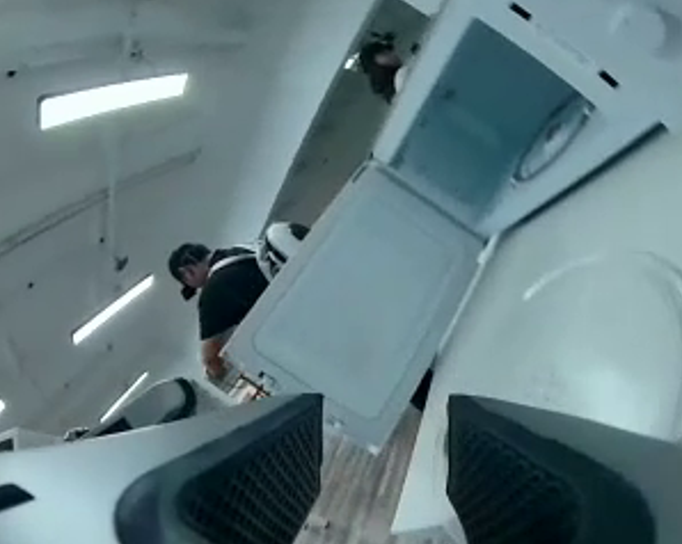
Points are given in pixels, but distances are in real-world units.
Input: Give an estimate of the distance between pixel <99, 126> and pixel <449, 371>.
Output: 343.5 cm
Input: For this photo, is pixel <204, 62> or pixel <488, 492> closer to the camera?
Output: Pixel <488, 492>
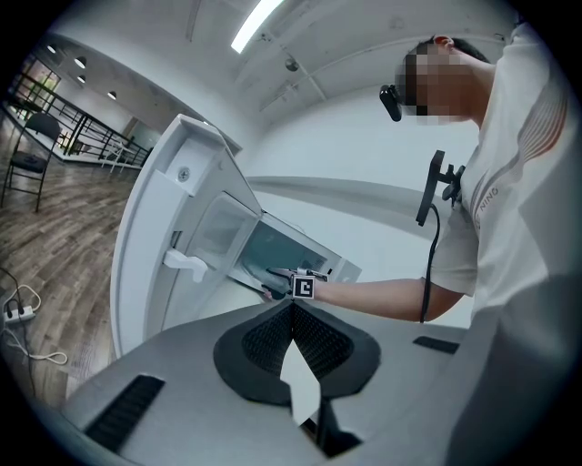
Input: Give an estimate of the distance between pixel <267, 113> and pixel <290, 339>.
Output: 388.9 cm
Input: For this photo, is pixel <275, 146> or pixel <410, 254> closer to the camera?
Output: Pixel <410, 254>
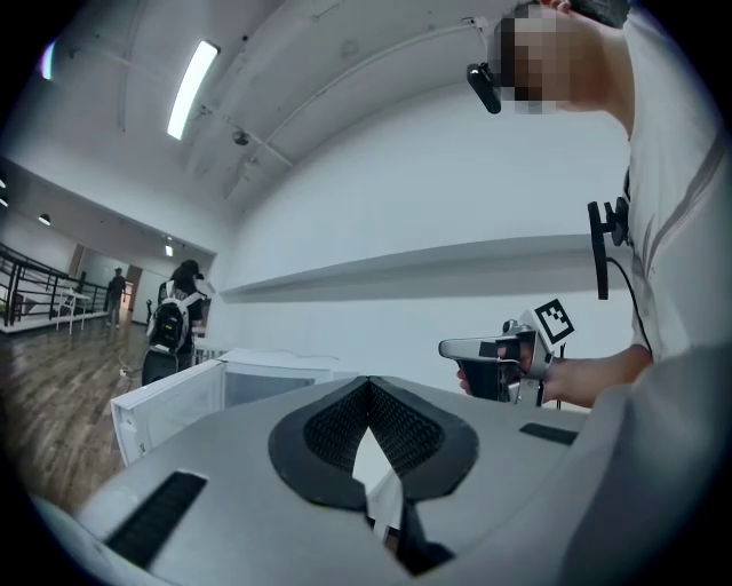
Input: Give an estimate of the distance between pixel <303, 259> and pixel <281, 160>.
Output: 176.1 cm
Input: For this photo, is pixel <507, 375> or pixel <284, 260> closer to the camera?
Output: Pixel <507, 375>
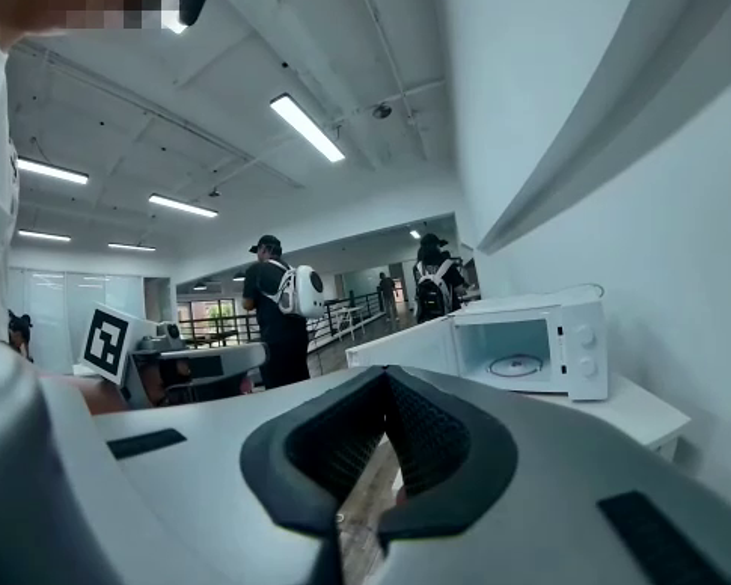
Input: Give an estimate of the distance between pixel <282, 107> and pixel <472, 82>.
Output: 169.4 cm
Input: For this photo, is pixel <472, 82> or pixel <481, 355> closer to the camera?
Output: Pixel <481, 355>
